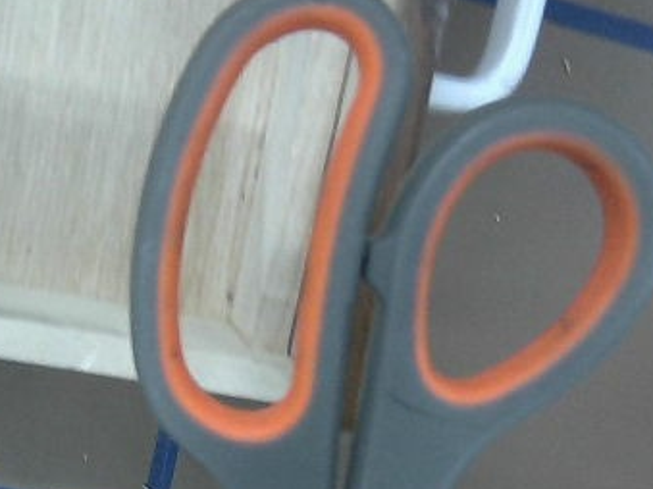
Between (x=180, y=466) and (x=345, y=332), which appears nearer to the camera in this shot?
(x=345, y=332)

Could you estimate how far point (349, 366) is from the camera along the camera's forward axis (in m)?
0.143

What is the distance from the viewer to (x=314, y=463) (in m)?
0.139

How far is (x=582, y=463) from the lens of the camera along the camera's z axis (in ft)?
1.279

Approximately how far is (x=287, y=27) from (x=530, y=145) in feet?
0.135

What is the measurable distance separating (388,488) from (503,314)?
0.812 ft

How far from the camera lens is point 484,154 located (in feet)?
0.460

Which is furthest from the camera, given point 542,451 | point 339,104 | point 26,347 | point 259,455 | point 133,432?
point 542,451

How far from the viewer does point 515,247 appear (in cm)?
37.9

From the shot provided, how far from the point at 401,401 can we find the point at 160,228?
0.047 metres

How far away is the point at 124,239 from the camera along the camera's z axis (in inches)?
9.60

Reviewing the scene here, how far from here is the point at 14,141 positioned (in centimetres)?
23.4

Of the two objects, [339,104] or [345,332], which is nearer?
[345,332]

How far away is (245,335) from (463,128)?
0.341 feet

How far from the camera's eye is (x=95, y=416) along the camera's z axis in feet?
1.179

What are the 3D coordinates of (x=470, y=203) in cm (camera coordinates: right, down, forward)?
(5.9, -1.6, 37.5)

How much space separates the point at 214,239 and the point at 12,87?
0.067m

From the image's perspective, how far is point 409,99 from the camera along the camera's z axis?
14.2cm

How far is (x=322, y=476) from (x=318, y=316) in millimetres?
26

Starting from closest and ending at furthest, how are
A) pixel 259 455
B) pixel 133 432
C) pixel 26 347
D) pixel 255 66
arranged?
pixel 259 455, pixel 26 347, pixel 255 66, pixel 133 432

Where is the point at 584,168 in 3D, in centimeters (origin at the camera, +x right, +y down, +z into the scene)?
(4.0, -1.2, 14.4)

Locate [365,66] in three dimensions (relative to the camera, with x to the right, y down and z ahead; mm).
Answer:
(6, -27, 140)

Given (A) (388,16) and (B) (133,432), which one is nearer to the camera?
(A) (388,16)
